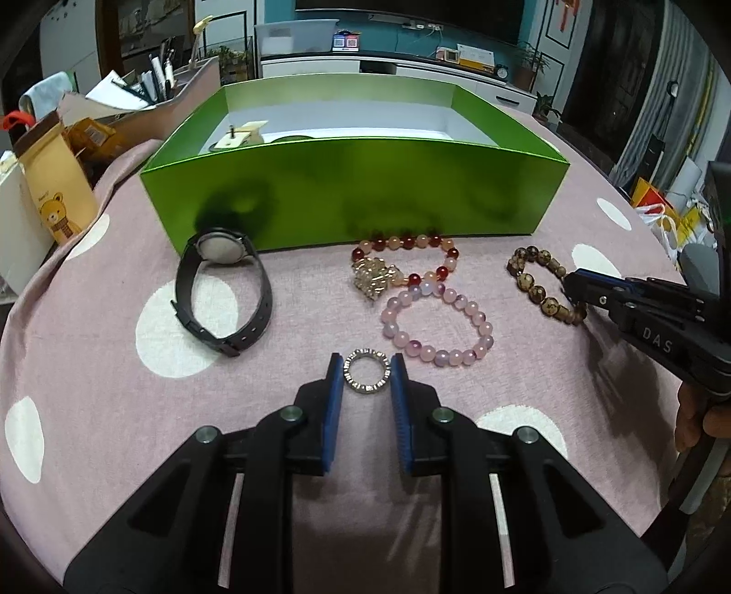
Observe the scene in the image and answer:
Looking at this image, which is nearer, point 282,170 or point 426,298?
point 282,170

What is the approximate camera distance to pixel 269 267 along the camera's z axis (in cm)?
16.3

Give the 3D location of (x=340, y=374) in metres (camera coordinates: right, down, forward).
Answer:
(-0.010, 0.034, 0.109)

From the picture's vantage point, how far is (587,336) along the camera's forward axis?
150mm

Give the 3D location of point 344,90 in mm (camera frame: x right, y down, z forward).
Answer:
(-23, -221, 255)

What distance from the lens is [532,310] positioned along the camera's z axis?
0.523 feet

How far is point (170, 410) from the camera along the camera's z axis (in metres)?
0.10

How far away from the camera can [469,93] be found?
242 millimetres

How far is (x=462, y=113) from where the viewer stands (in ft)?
0.88

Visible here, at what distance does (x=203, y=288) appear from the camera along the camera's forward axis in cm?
15.0

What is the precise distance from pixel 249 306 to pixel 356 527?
12.4 cm

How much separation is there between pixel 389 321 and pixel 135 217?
0.24m

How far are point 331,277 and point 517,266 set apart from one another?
0.12 meters

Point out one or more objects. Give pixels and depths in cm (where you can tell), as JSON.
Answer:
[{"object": "red-and-peach bead bracelet", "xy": [407, 265]}, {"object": "brown wooden bead bracelet", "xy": [539, 283]}, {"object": "pink bead bracelet", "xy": [439, 325]}, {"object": "bear-print paper bag", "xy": [55, 183]}, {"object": "green box", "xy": [347, 192], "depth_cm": 14.6}, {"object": "sparkly silver ring", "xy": [367, 370]}]

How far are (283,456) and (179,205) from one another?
137 millimetres

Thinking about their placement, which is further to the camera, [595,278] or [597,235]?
[597,235]

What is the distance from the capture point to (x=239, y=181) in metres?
0.12

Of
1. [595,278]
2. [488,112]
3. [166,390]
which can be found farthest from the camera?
[488,112]
